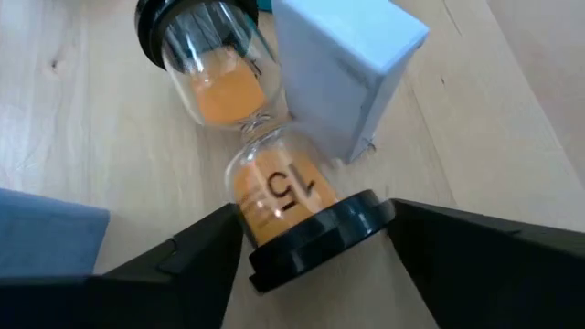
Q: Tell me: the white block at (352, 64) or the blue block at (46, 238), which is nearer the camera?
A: The white block
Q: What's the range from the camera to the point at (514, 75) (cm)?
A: 12.3 cm
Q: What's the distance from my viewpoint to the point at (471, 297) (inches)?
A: 2.6 in
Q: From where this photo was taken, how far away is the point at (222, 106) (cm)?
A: 10.5 cm
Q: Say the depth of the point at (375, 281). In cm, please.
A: 10.5 cm
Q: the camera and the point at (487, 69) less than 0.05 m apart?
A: No
